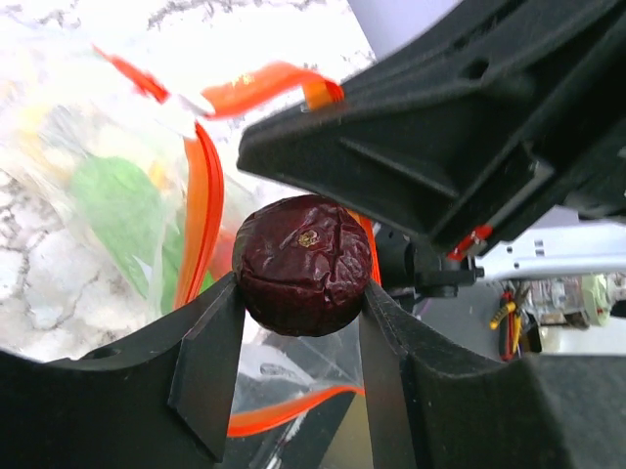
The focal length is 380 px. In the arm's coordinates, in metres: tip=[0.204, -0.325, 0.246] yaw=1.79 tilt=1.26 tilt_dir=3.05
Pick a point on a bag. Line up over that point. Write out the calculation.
Bag: at (111, 146)
Going straight down, the gripper lands at: (116, 314)
Error right in the picture: about -0.024 m
Error up in the picture: about 0.142 m
Picture right, in the arm's axes = (cos(yaw), sin(yaw)) = (cos(1.79), sin(1.79)) = (-0.217, 0.976)
Picture up, in the arm's axes = (-sin(yaw), cos(yaw)) = (-0.976, -0.217)
Move = error right * picture right + error up * picture up = -0.024 * (-0.217, 0.976) + 0.142 * (-0.976, -0.217) = (-0.133, -0.054) m
Target = tip + move = (0.204, -0.325) + (-0.133, -0.054) = (0.071, -0.379) m
Distance to move = sqrt((-0.133)^2 + (-0.054)^2) = 0.144 m
Lined up already (within 0.02 m)? 0.144 >= 0.02, so no
